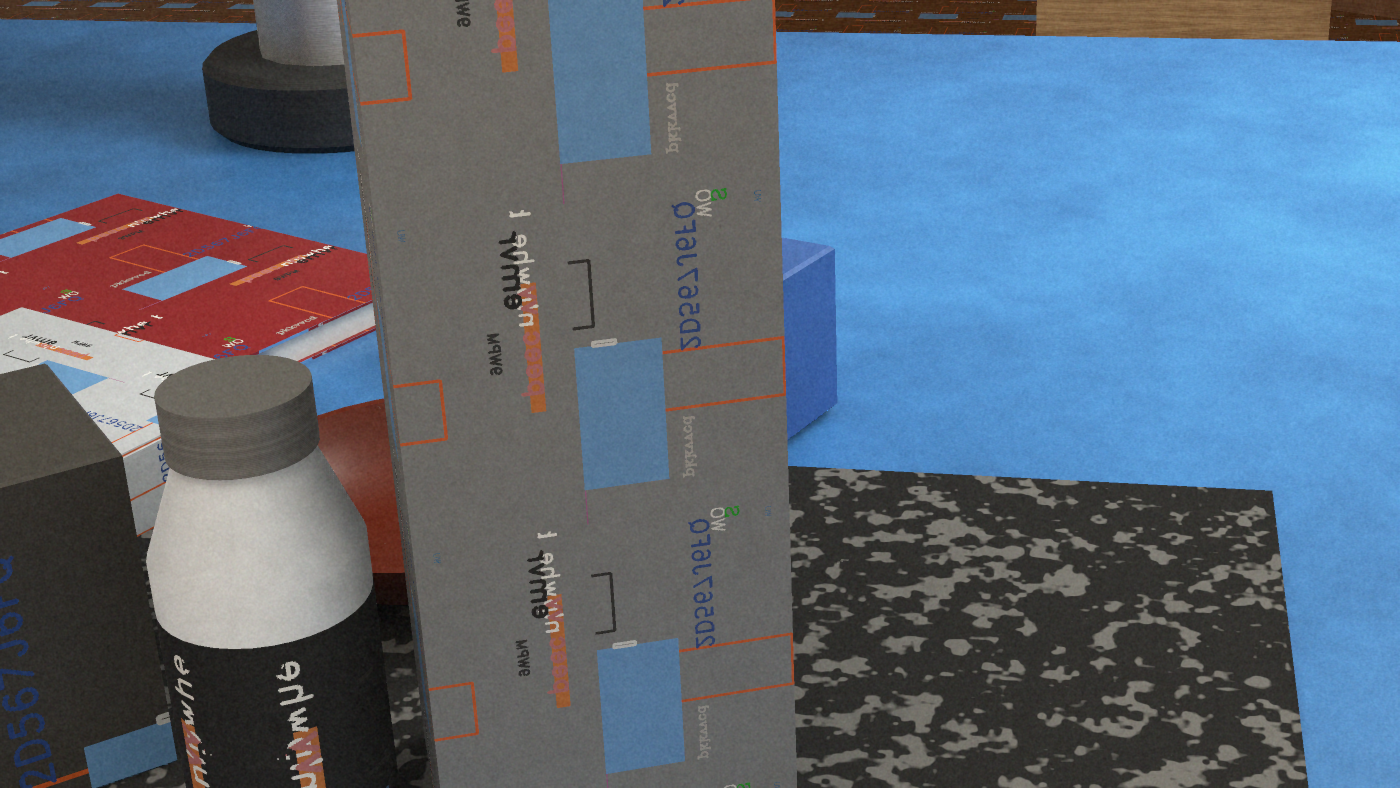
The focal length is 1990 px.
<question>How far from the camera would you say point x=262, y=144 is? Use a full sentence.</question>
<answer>In camera coordinates, point x=262, y=144 has a depth of 92 cm.</answer>
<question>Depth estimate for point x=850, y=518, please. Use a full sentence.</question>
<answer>In this image, the depth of point x=850, y=518 is roughly 57 cm.</answer>
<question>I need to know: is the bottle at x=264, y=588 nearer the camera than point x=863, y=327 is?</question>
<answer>yes</answer>
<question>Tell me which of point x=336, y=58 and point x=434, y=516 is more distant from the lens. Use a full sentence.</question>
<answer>Of point x=336, y=58 and point x=434, y=516, the one with the larger depth is point x=336, y=58.</answer>
